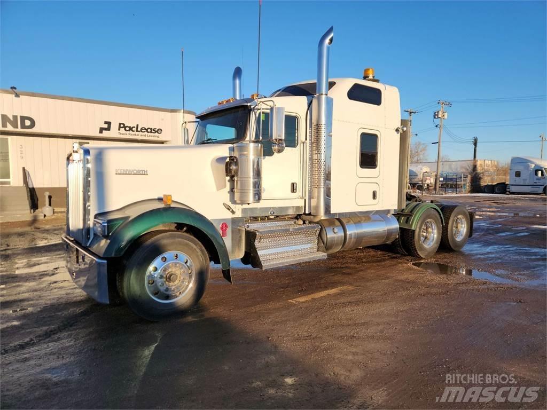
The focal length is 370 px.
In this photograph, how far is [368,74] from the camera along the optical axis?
655 centimetres

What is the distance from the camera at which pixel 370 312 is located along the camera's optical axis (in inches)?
177

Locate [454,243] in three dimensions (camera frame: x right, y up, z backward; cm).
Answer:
(406, -87, -820)

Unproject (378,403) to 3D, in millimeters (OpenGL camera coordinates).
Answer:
(770, -1456, -2688)

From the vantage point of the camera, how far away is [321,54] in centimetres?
537

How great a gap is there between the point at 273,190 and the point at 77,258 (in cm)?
265

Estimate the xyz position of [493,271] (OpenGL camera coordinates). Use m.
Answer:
(3.90, -1.18, -6.49)

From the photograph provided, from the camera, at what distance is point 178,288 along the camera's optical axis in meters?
4.29

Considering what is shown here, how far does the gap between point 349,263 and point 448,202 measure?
19.1m

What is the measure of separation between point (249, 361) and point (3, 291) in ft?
14.0

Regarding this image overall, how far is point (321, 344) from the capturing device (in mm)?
3623

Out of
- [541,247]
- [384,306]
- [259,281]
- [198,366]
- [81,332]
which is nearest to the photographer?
[198,366]

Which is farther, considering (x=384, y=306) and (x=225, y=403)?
(x=384, y=306)

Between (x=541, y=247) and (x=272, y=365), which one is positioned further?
(x=541, y=247)

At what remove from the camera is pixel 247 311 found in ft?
14.8

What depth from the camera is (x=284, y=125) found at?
502 cm

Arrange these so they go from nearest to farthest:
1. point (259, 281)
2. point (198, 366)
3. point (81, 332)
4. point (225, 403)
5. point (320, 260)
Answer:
point (225, 403)
point (198, 366)
point (81, 332)
point (259, 281)
point (320, 260)

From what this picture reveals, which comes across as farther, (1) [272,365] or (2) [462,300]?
(2) [462,300]

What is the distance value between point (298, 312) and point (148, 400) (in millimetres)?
2164

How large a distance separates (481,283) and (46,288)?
6658mm

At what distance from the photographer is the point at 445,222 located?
8.09 m

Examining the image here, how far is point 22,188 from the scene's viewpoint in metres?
14.2

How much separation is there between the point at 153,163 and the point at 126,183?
0.39 m
